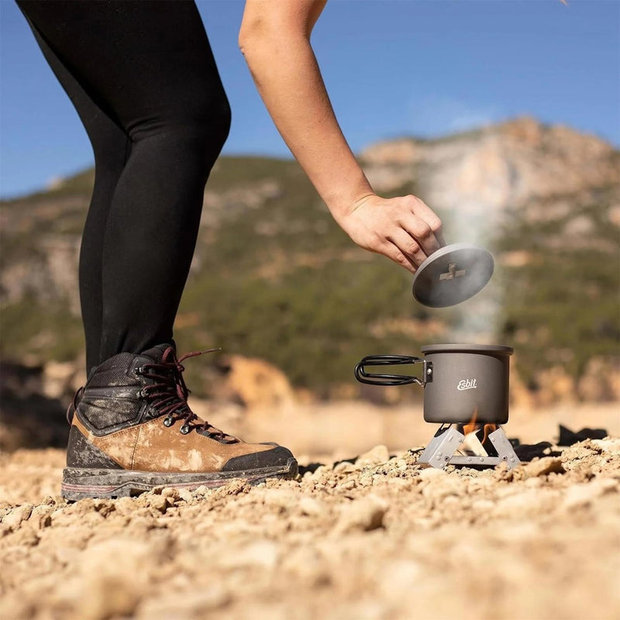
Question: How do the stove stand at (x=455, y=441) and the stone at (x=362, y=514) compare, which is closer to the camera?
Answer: The stone, I think.

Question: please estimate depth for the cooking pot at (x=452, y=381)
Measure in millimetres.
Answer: I'd estimate 1354 millimetres.

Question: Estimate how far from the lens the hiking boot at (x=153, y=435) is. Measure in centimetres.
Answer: About 136.5 centimetres.

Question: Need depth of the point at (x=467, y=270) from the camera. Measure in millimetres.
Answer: Depth: 1312 millimetres.

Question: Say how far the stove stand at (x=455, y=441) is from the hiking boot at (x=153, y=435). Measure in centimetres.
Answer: Approximately 38.0 centimetres.

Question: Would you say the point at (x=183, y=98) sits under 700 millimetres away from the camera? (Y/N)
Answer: N

